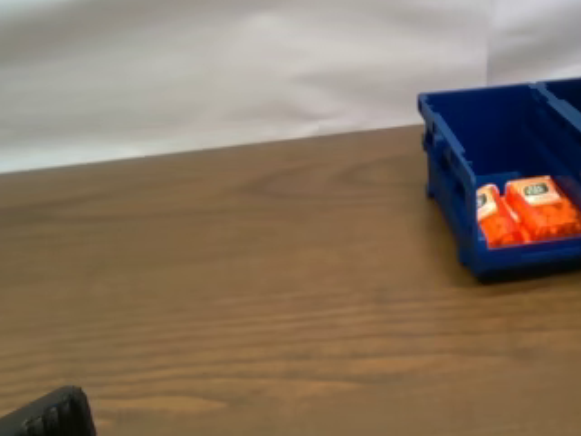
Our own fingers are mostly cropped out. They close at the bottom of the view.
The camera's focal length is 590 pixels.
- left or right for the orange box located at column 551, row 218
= right
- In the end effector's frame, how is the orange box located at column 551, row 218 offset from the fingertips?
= right 108 mm, down 107 mm, forward 291 mm
